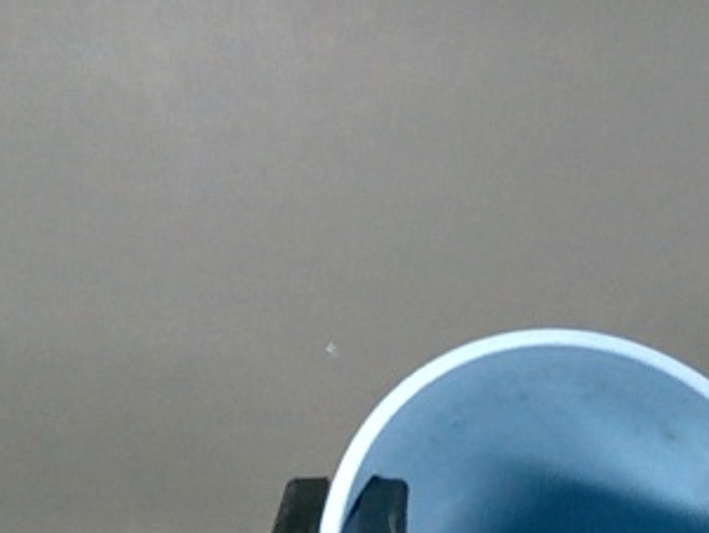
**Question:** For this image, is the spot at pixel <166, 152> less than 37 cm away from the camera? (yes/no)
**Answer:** No.

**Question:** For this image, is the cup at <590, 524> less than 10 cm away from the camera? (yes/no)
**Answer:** No.

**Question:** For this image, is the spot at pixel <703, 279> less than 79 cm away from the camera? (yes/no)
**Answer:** Yes.

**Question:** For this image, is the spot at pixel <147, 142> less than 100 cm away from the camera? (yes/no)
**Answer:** Yes.

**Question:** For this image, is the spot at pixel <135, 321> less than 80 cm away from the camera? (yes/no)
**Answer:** Yes.

